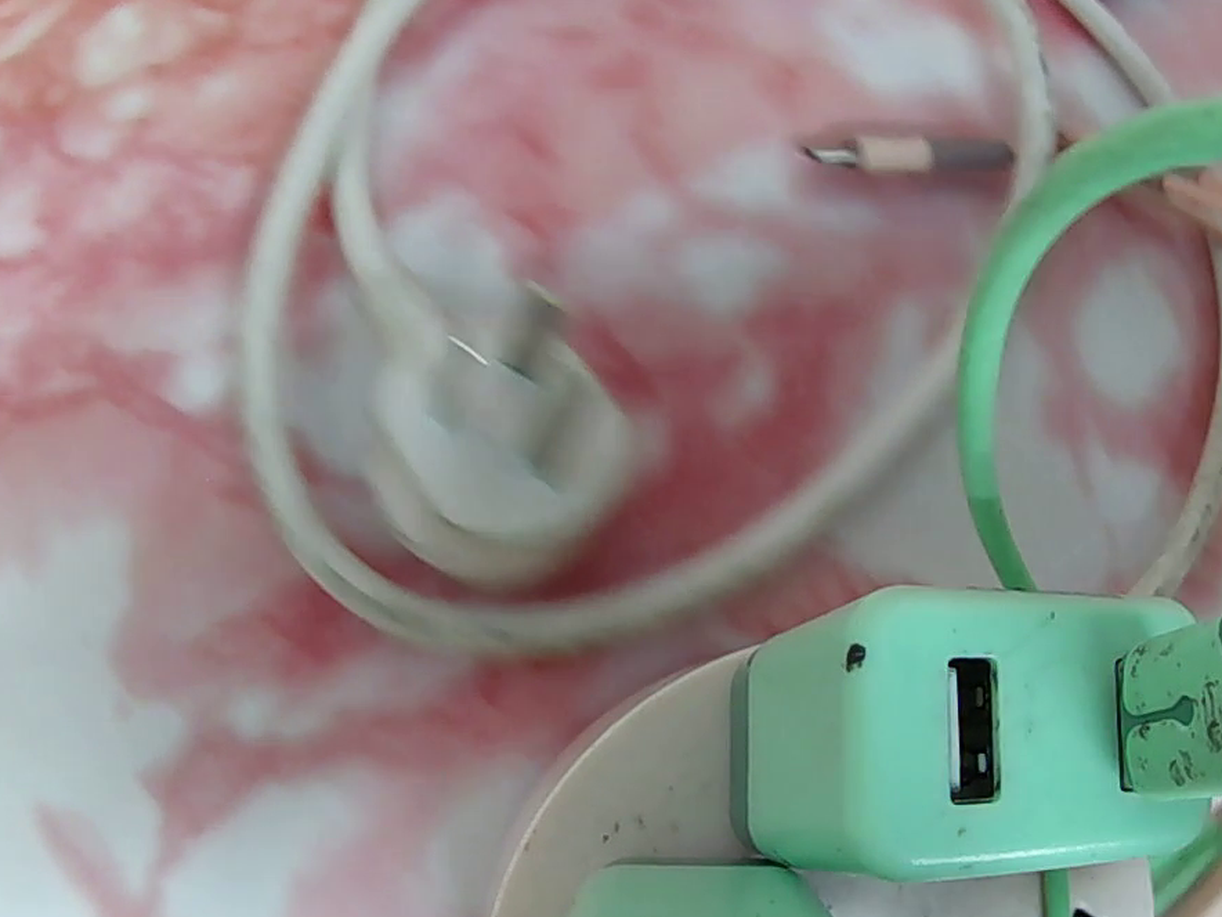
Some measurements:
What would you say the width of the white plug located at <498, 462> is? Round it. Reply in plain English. For the white plug located at <498, 462>, the width is 4 centimetres.
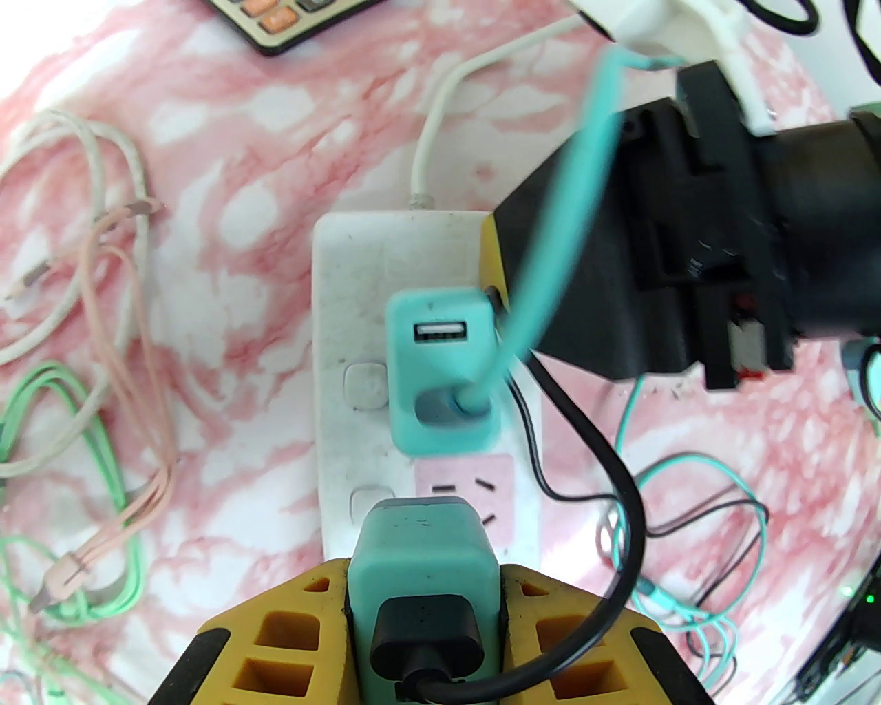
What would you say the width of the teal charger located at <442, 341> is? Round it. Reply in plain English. For the teal charger located at <442, 341>, the width is 2 centimetres.
